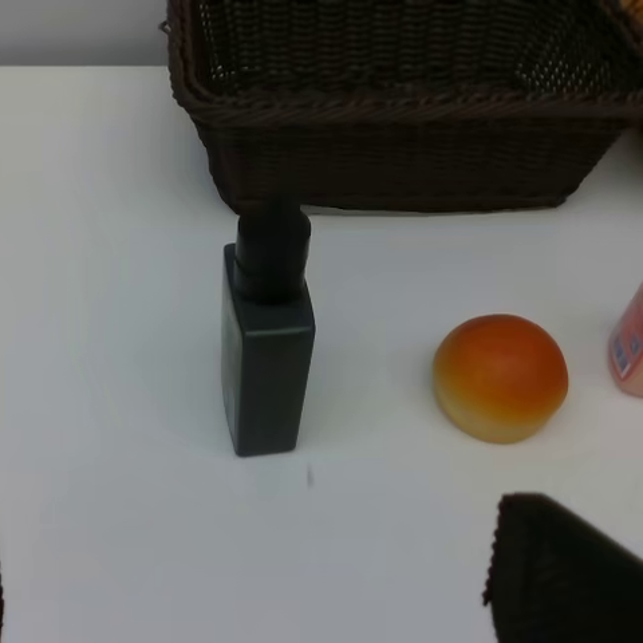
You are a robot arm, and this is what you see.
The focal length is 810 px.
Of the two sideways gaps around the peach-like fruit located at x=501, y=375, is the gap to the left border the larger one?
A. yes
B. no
A
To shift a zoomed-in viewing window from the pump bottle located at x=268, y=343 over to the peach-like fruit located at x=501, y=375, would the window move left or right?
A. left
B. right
B
